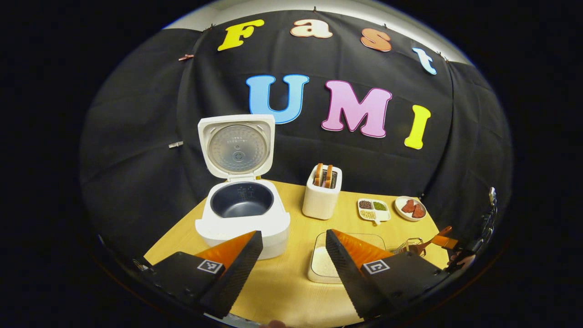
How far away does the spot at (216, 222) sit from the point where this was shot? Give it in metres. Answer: about 0.272m
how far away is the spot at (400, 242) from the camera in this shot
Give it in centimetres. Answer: about 37.9cm
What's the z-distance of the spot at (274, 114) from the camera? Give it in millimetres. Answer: about 703mm
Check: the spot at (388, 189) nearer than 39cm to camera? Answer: no
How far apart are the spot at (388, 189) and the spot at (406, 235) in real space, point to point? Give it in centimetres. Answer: about 41.9cm
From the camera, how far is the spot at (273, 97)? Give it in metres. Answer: about 0.671m
